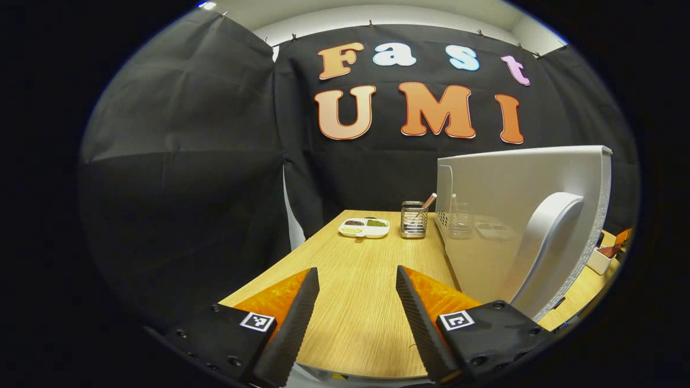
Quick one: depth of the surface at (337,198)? 1.006 m.
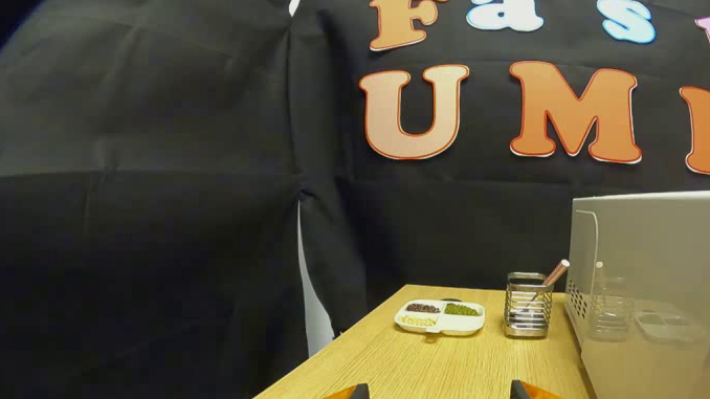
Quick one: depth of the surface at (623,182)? 0.676 m.
